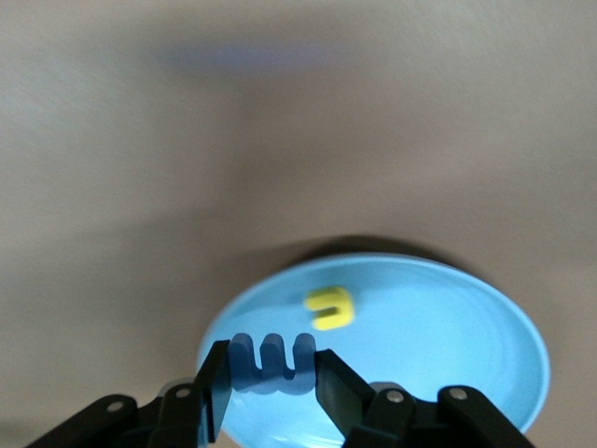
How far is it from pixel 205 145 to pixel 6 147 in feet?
0.341

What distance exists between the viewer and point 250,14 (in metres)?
0.143

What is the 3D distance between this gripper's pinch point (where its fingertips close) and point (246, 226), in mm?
67

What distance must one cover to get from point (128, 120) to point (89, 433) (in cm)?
13.0

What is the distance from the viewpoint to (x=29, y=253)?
21.2 cm

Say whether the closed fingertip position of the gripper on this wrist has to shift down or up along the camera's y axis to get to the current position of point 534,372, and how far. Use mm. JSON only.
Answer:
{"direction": "down", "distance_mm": 20}

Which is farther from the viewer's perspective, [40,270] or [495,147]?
[40,270]

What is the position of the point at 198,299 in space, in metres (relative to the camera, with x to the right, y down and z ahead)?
(-0.062, 0.044, 0.218)

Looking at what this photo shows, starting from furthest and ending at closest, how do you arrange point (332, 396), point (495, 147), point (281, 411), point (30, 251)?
point (281, 411), point (30, 251), point (495, 147), point (332, 396)

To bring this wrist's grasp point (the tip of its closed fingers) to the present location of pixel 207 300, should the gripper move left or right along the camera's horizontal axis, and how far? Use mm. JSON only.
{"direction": "left", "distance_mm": 45}

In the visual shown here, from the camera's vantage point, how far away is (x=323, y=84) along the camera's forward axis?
15.3 centimetres

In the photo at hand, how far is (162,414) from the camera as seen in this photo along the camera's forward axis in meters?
0.103

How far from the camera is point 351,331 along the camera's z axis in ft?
0.706

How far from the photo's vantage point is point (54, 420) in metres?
0.295

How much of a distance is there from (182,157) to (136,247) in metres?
0.064

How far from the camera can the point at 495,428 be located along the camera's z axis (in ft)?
0.299

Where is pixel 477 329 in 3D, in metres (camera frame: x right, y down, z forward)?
(0.100, 0.059, 0.204)

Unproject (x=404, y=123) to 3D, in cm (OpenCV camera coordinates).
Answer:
(4.5, -4.5, 15.8)

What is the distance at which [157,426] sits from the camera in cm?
9.4

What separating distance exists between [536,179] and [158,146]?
0.178 metres

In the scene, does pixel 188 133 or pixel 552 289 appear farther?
pixel 552 289

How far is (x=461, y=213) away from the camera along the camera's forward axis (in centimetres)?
17.6

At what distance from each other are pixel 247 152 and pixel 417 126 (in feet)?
0.256

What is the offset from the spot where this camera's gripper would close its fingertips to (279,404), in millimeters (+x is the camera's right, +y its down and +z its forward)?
(-4, 65, 86)

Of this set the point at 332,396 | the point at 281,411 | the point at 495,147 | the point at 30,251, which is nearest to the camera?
the point at 332,396

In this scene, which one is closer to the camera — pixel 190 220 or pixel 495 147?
pixel 495 147

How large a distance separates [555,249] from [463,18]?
0.121 meters
